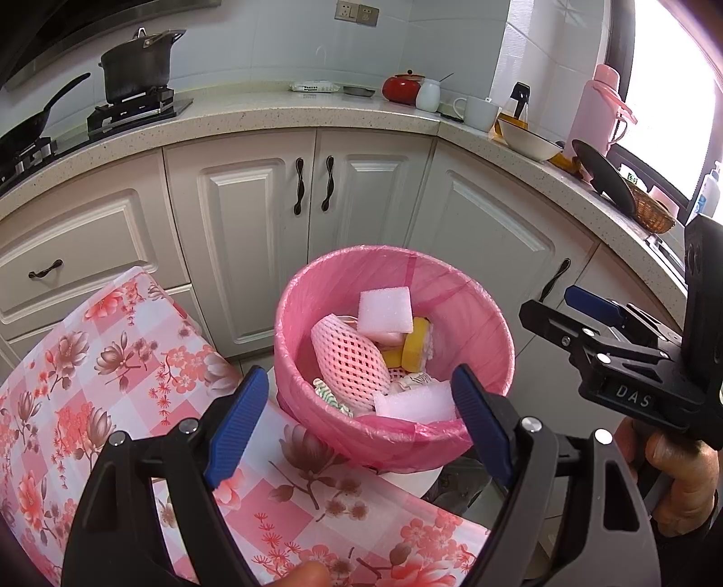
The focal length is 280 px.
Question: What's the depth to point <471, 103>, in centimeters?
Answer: It's 55.8 cm away.

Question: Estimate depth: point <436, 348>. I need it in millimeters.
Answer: Approximately 387 mm.

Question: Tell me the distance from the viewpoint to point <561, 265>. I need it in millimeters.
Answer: Point <561, 265> sits about 391 mm away.

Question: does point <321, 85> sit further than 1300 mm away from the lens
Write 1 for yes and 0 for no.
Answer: 0

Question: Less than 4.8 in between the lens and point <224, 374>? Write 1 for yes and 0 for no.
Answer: 0

